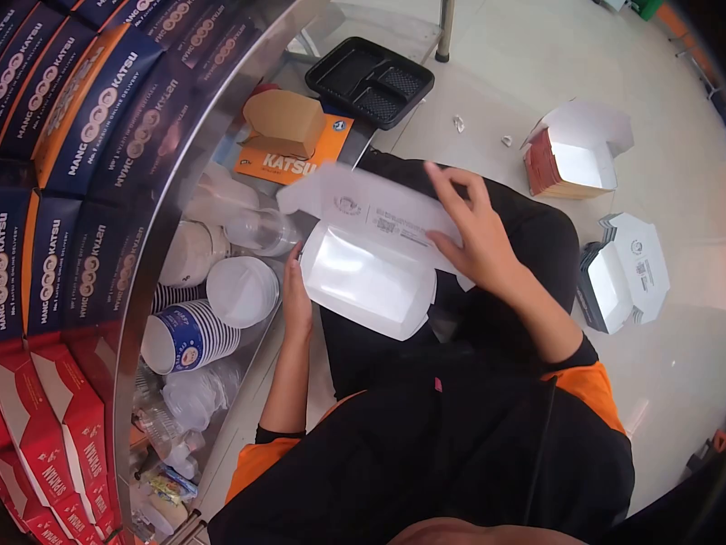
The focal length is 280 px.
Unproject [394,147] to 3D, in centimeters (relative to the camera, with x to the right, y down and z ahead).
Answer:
(8.0, -30.0, 62.4)

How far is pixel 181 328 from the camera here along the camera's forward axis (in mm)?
385

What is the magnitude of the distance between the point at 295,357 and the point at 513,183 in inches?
24.03

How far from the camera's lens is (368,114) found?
1.543 feet

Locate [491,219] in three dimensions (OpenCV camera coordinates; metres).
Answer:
(0.128, -0.052, 0.255)

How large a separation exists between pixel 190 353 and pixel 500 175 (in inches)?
29.80

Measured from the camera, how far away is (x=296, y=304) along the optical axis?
390 mm

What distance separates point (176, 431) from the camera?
48.2 cm

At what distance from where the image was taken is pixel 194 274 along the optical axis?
437 millimetres

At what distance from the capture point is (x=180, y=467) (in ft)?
1.835

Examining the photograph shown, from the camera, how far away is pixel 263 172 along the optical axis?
0.522m

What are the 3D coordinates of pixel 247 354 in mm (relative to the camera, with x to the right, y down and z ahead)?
(-288, 205, 639)

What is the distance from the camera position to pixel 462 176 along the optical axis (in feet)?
0.820

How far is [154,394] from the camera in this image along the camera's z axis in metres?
0.542

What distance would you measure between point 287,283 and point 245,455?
0.284 meters
